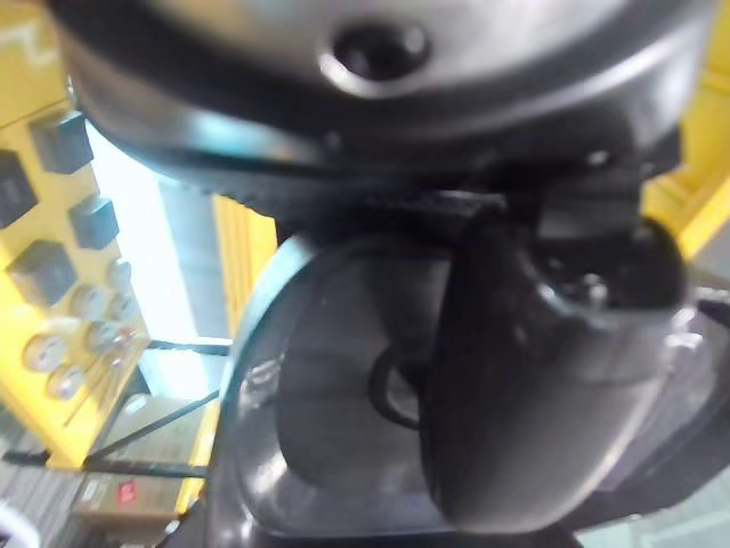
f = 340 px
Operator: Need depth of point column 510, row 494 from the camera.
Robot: 0.059 metres
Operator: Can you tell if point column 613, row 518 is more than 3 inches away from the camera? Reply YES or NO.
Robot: YES
